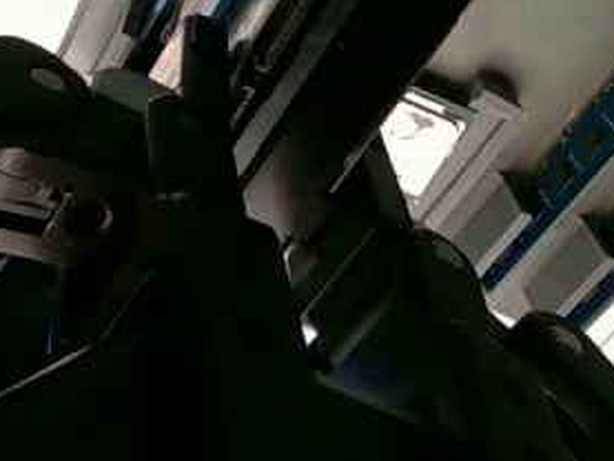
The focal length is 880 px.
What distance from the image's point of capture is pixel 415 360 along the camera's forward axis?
0.12 m

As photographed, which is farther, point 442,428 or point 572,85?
point 572,85

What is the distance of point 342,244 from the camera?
13.8 centimetres

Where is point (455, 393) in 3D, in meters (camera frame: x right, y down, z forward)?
(0.016, 0.018, 0.102)

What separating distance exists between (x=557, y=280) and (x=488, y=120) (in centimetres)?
6.8

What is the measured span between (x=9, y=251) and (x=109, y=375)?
0.03 metres

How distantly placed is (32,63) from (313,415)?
0.198ft

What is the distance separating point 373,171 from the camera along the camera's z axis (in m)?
0.14

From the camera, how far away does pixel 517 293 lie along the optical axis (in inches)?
13.19

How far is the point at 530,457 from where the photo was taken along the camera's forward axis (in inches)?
3.62

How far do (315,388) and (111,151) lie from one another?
4.4cm

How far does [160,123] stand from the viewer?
0.12 metres

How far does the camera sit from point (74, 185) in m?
0.11

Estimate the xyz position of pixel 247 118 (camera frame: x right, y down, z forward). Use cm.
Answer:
(-0.9, -1.7, 13.2)

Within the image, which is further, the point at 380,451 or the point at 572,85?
the point at 572,85

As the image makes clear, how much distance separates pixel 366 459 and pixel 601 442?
0.148 ft

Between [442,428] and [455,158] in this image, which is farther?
[455,158]

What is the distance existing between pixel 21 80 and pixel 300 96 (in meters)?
0.04

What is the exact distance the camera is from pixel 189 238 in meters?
0.09

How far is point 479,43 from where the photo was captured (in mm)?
281

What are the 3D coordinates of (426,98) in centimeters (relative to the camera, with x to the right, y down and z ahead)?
(3.7, -4.2, 27.8)
